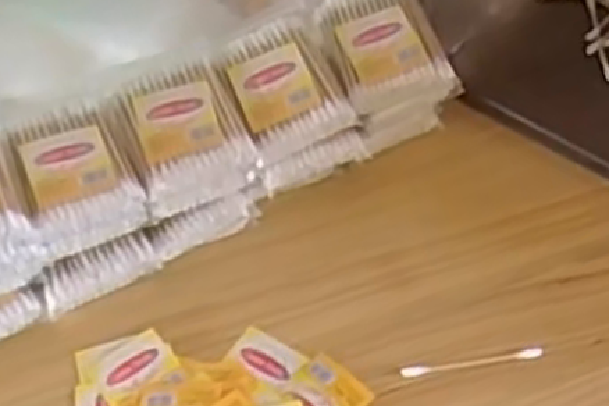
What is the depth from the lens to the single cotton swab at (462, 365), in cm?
56.0
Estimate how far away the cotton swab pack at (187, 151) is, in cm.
57.0
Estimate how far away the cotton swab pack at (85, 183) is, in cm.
55.4
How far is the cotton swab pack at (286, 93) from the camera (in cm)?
57.9
